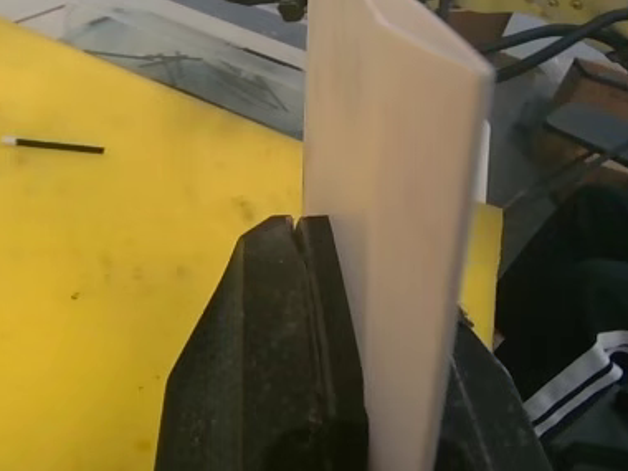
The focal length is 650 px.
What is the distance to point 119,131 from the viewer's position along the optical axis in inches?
14.60

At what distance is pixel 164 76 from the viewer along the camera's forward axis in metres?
0.445

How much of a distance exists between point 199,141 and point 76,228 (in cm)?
11.9

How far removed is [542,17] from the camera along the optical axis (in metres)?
0.332

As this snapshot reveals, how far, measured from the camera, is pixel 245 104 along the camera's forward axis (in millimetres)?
442

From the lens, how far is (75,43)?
45.0cm

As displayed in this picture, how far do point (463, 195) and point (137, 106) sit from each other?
0.382 m

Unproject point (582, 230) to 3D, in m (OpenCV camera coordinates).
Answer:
(0.383, -0.007, 0.977)

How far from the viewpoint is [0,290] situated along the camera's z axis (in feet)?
0.819

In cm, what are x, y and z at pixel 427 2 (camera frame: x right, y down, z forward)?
(6.5, -13.4, 37.7)

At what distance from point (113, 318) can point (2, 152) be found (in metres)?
0.125

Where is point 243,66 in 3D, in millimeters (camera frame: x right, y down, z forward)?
(-55, -131, 504)

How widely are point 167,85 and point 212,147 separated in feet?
0.274

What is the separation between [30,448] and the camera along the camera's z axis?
204mm

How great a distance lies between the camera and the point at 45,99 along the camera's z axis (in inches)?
14.68

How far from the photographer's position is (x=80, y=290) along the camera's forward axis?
0.263m

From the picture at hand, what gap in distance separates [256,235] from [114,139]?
1.002 feet
